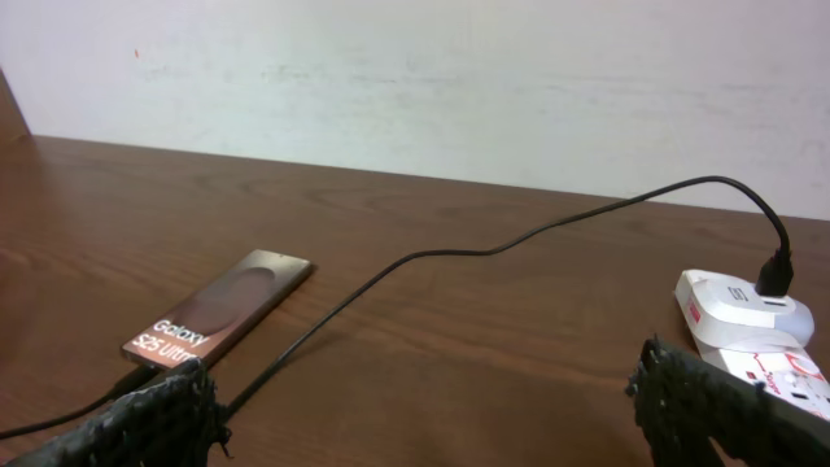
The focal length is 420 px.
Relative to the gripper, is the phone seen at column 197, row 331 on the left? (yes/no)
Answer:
yes
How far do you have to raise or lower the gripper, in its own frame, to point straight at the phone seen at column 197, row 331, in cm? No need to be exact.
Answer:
Move the gripper 14 cm down.
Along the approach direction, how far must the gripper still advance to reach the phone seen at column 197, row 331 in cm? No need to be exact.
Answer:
About 20 cm, forward only.
